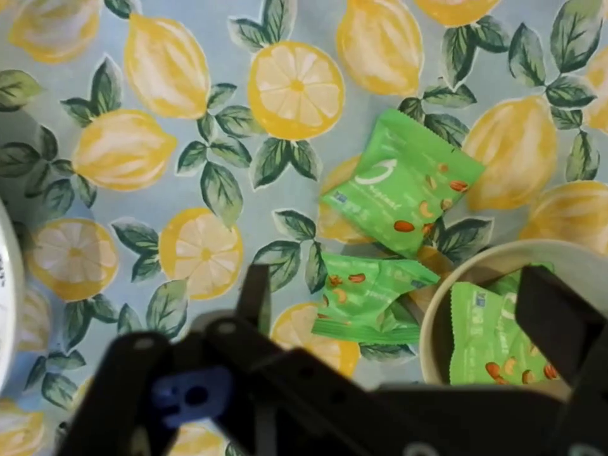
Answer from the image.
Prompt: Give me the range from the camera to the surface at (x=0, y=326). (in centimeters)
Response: 40.5

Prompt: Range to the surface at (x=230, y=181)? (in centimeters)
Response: 38.4

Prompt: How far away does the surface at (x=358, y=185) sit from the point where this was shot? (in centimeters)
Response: 34.6

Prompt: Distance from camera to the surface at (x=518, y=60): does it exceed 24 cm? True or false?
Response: True

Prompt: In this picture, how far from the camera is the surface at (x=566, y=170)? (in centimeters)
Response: 34.1

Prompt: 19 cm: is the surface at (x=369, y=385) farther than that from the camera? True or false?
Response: True

